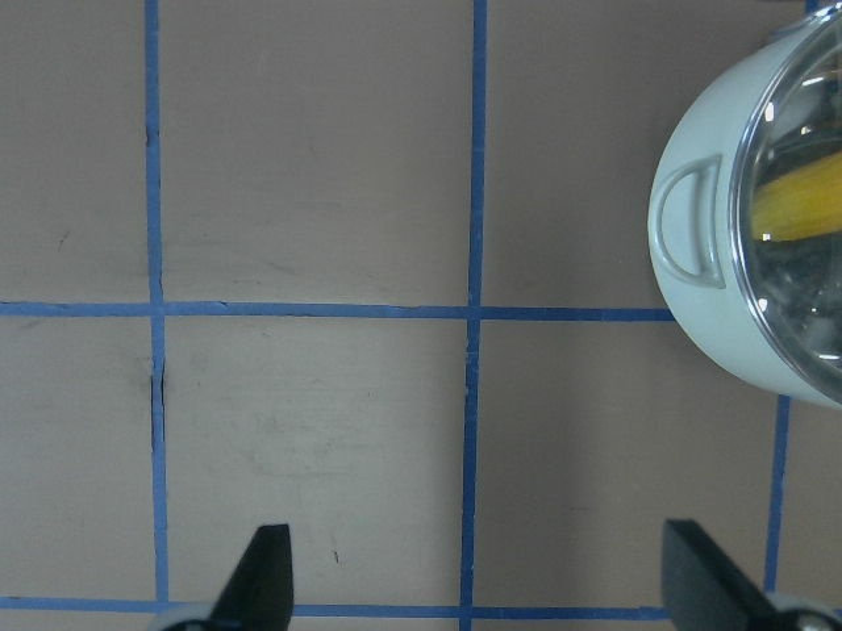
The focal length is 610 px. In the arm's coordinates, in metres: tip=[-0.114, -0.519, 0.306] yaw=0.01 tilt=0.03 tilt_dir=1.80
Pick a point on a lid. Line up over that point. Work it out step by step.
Lid: pixel (787, 174)
Spot straight below the gripper: (444, 364)
Offset right in the image ~ 0.214 m
Offset up in the image ~ 0.129 m
Image right, in the arm's axes = (cos(yaw), sin(yaw)) = (cos(0.01), sin(0.01)) = (1.000, 0.010)
Image up, in the arm's axes = (-sin(yaw), cos(yaw)) = (-0.010, 1.000)
Move = offset right * image right + offset up * image up = 0.214 * (1.000, 0.010) + 0.129 * (-0.010, 1.000) = (0.213, 0.131) m
New position = tip + move = (-0.114, -0.519) + (0.213, 0.131) = (0.099, -0.388) m
Length of the move = sqrt(0.213**2 + 0.131**2) = 0.250 m
Lined up before moving (within 0.02 m)? 0.250 >= 0.02, so no
